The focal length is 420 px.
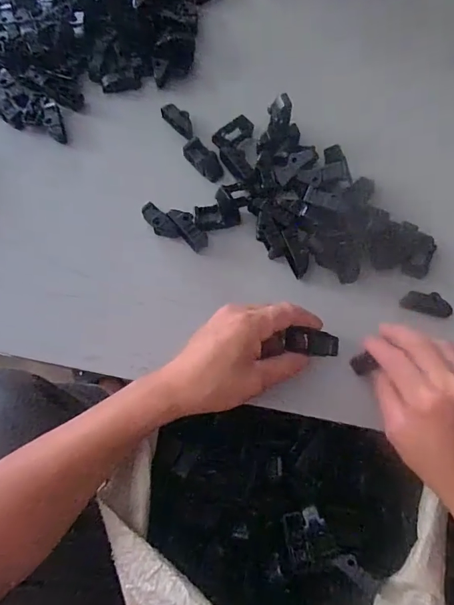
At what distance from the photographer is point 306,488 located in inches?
16.01

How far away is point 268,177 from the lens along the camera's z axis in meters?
0.44

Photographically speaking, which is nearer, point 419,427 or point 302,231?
point 419,427

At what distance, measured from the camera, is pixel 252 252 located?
0.44 m

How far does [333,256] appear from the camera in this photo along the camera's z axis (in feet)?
1.37

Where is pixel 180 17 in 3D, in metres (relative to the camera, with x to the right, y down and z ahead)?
(-0.056, -0.345, 0.505)

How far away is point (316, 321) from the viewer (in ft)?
1.25

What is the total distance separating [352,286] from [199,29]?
1.234 ft

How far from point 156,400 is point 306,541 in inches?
8.00

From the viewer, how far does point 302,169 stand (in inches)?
17.05

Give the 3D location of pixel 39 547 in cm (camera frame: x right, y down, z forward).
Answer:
(-15.8, 20.6, 35.1)

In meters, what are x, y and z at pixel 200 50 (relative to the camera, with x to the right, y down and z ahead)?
(-0.033, -0.314, 0.520)

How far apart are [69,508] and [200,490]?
119mm

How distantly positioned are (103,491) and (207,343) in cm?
16.6

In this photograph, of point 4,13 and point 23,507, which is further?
point 4,13

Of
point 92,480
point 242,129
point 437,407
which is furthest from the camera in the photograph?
point 242,129

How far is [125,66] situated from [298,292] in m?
0.33

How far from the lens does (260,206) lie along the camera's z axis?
0.43 m

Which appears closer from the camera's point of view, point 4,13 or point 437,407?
point 437,407

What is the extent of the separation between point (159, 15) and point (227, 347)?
1.356ft

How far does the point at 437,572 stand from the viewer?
369mm

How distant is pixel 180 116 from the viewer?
0.47 metres

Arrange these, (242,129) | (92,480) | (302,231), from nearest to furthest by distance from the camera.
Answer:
1. (92,480)
2. (302,231)
3. (242,129)
